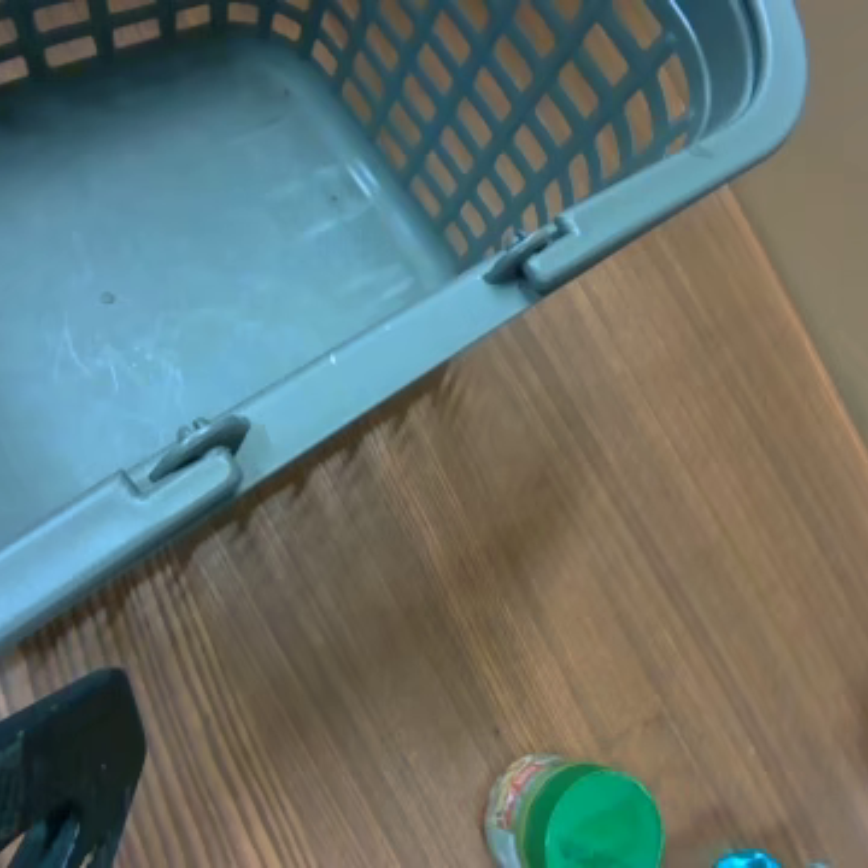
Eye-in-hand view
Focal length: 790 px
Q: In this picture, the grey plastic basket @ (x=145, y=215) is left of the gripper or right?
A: Left.
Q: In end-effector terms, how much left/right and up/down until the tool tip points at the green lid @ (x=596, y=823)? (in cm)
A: Right: 3 cm, down: 26 cm.
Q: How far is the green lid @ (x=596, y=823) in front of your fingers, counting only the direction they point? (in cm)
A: 19 cm.
